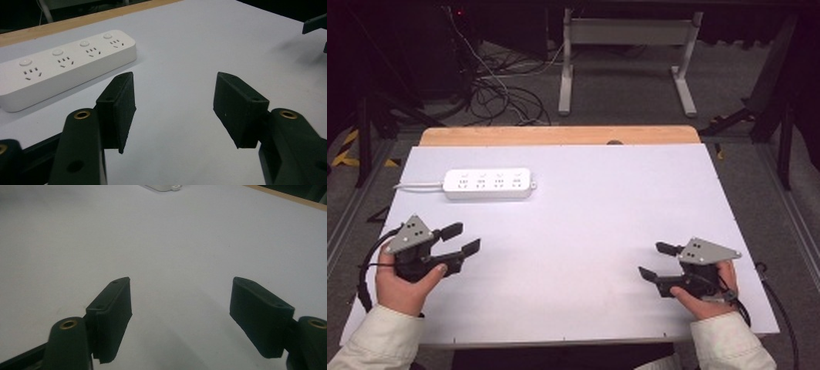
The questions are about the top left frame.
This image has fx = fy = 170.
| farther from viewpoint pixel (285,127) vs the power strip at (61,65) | power strip at (61,65) |
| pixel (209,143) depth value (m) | 0.201 |
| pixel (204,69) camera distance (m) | 0.303 |
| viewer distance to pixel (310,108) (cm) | 25.4 |
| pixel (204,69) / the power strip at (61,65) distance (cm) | 22.8 |
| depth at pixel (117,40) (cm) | 28.6 |
